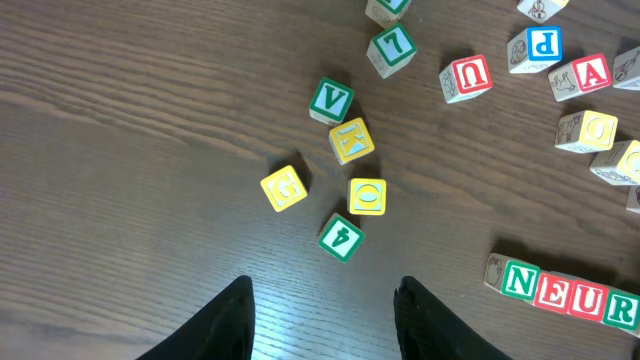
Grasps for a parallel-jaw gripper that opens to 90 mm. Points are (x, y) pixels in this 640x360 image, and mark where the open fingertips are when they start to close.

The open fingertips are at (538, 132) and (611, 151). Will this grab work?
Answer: No

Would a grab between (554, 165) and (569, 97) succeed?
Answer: No

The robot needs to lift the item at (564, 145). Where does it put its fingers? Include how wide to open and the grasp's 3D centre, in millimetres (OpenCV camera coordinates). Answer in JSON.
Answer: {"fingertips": [[570, 163], [582, 106]], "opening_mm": 55, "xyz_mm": [236, -42, 298]}

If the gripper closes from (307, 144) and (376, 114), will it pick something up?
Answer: Yes

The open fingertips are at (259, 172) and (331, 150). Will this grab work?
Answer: No

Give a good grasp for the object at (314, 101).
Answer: [[312, 135], [365, 111]]

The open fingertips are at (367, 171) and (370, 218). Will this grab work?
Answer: Yes

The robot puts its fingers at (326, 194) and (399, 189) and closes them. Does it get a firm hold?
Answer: Yes

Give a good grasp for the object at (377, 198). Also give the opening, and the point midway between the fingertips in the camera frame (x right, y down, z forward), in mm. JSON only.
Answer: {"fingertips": [[364, 171], [368, 219]], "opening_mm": 43, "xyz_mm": [40, 14, 294]}

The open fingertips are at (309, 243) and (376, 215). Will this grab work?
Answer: No

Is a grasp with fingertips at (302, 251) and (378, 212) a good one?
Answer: No

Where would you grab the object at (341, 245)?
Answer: [[315, 217], [362, 252]]

